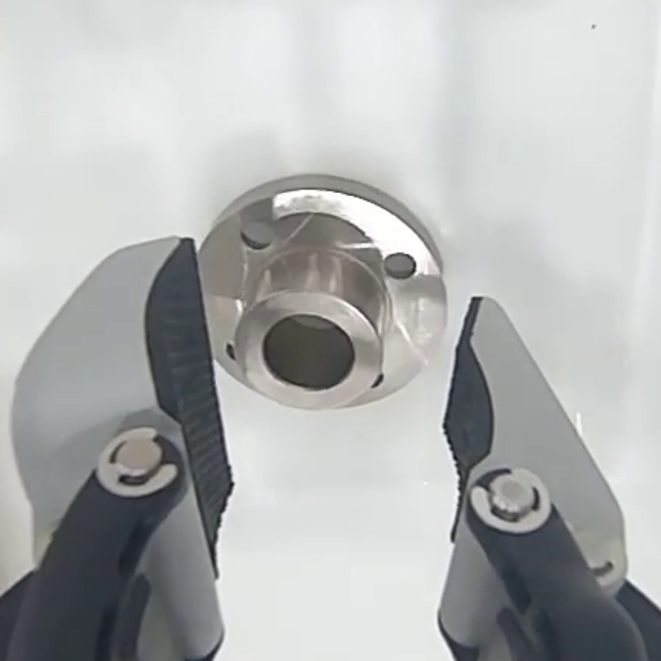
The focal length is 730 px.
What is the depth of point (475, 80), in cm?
13.7
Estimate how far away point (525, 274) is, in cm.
15.9
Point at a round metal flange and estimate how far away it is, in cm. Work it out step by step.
Location: (320, 274)
Opposite edges: (310, 176), (338, 407)
Apparent span = √((338 - 310)² + (407 - 176)²) = 233 px
True span ≈ 4.6 cm
Depth = focal length × true span / apparent span = 730 × 4.6 / 233 = 14.4 cm
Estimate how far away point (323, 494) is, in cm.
20.2
